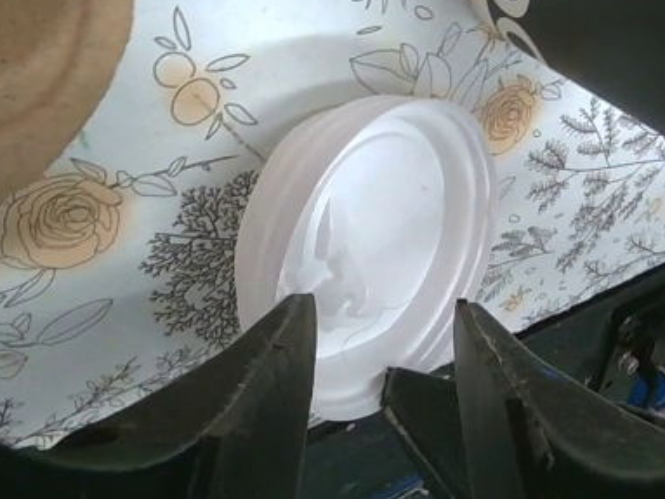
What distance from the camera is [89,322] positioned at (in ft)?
0.615

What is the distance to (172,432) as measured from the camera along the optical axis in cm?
7.8

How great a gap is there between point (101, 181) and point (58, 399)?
0.217ft

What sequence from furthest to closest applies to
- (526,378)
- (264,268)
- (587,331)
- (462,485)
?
(587,331), (462,485), (264,268), (526,378)

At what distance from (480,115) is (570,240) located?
0.337 ft

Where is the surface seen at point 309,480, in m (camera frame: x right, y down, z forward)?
(-0.009, 0.097, 0.290)

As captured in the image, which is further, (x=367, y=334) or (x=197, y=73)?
(x=367, y=334)

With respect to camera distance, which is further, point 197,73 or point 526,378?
point 197,73

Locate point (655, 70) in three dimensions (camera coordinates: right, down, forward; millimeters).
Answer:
(69, -38, 139)

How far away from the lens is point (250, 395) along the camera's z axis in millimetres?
91

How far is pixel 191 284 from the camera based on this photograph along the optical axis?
200 millimetres

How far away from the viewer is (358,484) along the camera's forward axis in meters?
0.314

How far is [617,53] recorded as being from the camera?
147 mm

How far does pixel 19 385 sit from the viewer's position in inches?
7.34

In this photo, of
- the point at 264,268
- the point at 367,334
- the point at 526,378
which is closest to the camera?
the point at 526,378

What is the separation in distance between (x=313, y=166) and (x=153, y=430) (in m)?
0.093

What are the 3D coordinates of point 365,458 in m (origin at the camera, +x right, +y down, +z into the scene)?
(0.015, 0.093, 0.306)

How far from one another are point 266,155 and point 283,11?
3.9 cm

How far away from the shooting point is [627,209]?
0.315 m

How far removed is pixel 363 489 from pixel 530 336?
10.9 centimetres

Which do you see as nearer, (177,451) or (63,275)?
(177,451)

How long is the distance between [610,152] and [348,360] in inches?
6.16

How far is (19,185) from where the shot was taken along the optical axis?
113 millimetres
